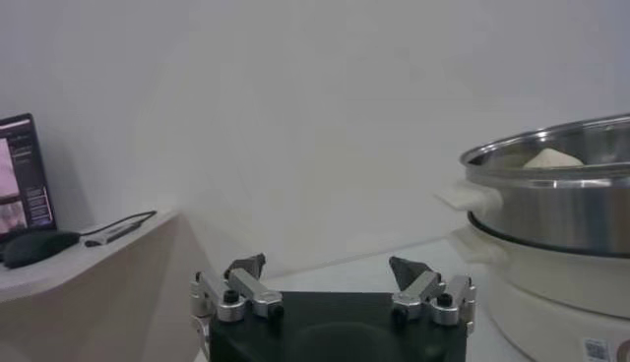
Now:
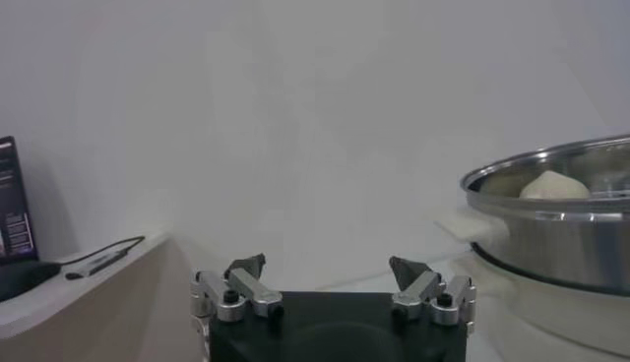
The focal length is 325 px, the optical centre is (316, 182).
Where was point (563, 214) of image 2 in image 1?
[556, 182]
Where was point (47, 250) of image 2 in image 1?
[65, 222]
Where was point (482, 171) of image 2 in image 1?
[483, 149]
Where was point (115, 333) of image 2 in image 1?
[129, 304]
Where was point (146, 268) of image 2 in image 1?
[157, 242]
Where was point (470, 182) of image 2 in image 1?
[470, 158]
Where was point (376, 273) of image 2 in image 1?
[377, 252]
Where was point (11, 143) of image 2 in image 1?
[29, 120]
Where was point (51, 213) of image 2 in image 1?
[68, 189]
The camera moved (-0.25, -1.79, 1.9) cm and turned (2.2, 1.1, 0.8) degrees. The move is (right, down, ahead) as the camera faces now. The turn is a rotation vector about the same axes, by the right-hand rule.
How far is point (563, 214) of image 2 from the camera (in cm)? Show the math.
Match in image 1: (556, 182)
Lens distortion: small
Without the rotation = (556, 182) rotated by (-2.2, -1.1, -0.8) degrees = (547, 191)
Parallax in y = 191 - 214 = -23 px
Pixels from centre = 191 - 182 = 9 px
Depth = (focal length · move down - pixels from centre · move ahead) / parallax = (325 · (-1.79) - 9 · 1.9) / (-23) = (-581.75 - 17.1) / (-23) = -598.85 / (-23) = 26.0 cm
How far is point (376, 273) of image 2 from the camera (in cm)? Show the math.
Match in image 1: (377, 252)
Lens distortion: small
Without the rotation = (377, 252) rotated by (-2.2, -1.1, -0.8) degrees = (372, 264)
Parallax in y = 264 - 273 = -9 px, too small to triangulate
Estimated depth ≈ 69.0 cm
